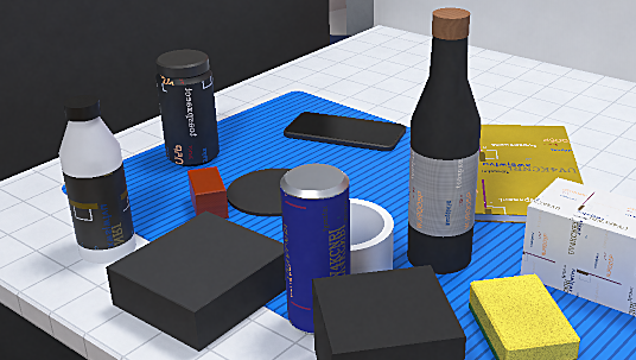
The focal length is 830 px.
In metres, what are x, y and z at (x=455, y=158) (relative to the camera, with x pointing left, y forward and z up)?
(-0.115, 0.696, 0.018)

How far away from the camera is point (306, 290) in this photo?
654mm

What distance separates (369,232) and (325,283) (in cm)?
16.4

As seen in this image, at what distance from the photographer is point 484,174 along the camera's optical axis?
89.9 centimetres

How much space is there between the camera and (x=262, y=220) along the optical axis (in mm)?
845

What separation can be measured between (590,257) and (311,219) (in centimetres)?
24.5

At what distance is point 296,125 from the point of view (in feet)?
3.382

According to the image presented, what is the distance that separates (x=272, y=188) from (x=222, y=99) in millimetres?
283

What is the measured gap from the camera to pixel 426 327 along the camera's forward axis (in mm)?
571

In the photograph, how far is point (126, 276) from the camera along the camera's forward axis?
0.692m

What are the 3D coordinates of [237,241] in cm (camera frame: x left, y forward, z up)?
(7.0, 73.4, -5.4)

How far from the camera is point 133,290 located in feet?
2.270

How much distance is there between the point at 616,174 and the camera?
91.6 cm

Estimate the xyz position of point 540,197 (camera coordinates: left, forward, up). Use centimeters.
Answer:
(-19.3, 71.9, -1.5)

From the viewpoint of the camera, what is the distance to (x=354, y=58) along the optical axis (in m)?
1.269

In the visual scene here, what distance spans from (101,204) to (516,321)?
0.380 meters

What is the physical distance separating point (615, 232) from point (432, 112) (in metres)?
0.177
